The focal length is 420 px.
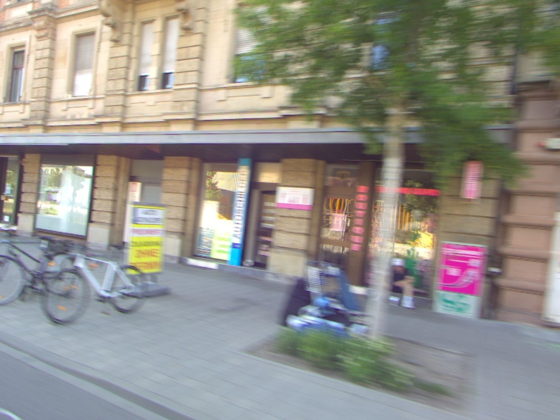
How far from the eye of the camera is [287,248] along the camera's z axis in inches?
426

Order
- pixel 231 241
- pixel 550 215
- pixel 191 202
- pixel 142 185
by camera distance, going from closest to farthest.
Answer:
pixel 550 215, pixel 231 241, pixel 191 202, pixel 142 185

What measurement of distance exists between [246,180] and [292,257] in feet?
8.19

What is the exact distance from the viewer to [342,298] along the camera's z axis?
626 centimetres

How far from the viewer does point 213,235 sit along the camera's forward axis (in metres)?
12.5

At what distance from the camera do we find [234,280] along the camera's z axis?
10.1 m

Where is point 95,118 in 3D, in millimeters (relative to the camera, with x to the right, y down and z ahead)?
(-6273, -3006, 13922)

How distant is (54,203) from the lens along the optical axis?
15118 mm

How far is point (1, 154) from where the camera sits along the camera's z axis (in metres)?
16.7

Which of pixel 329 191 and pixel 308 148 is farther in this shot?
pixel 329 191

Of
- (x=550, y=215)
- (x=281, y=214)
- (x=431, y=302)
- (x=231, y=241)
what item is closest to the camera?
(x=550, y=215)

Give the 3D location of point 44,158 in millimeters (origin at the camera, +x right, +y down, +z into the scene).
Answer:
(-8829, -1878, 15059)

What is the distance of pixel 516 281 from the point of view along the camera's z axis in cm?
863

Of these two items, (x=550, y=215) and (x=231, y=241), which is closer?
(x=550, y=215)

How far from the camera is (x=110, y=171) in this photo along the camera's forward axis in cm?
1364

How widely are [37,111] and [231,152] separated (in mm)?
9681

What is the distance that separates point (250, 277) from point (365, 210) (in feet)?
10.9

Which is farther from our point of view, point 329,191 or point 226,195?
point 226,195

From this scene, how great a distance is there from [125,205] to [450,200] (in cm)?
996

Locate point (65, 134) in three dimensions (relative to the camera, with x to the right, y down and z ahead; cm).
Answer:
(-647, -220, 1226)

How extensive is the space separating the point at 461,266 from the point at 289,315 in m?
4.39

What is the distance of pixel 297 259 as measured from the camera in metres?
10.6

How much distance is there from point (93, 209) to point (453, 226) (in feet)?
36.2
